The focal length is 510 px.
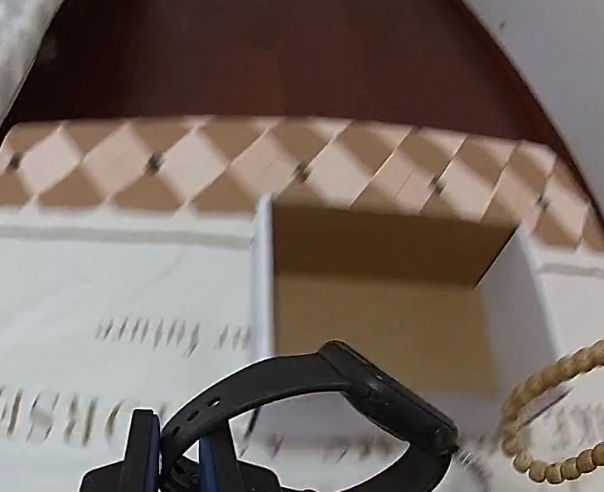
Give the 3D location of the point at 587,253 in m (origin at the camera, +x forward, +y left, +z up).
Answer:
(0.433, -0.276, -0.001)

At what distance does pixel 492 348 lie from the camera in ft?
1.119

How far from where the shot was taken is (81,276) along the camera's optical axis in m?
0.322

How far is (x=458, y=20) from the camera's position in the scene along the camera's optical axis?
1.744 m

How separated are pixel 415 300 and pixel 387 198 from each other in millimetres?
97

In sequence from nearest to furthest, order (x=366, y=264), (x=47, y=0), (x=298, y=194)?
1. (x=366, y=264)
2. (x=298, y=194)
3. (x=47, y=0)

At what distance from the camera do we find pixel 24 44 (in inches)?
21.64

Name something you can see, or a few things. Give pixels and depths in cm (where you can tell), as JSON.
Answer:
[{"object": "black smartwatch", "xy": [388, 392], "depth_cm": 12.3}, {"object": "bracelet", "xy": [578, 458]}]

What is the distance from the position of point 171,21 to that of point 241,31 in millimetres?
216

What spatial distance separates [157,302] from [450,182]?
278 millimetres

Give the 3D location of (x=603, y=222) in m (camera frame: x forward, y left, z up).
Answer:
(1.080, -0.742, 0.071)

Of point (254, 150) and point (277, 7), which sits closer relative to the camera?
point (254, 150)

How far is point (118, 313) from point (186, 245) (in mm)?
71

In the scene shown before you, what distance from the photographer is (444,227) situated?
1.068ft

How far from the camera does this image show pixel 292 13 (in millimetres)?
1537

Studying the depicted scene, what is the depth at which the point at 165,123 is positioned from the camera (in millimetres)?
428

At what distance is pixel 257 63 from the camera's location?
131.4cm

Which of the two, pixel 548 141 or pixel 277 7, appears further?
pixel 277 7
